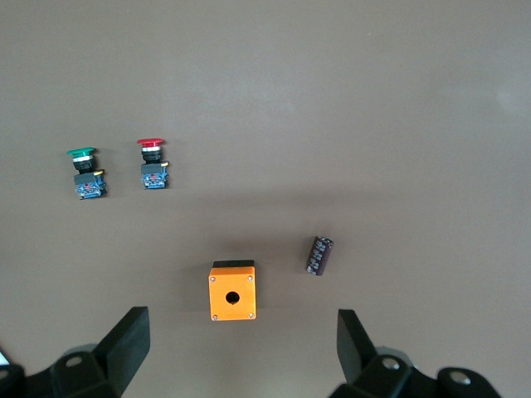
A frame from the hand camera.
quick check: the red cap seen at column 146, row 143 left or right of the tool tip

Left, no doubt.

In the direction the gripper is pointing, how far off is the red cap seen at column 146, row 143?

34.1 cm more.

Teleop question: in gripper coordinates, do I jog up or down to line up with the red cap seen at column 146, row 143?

It's up.

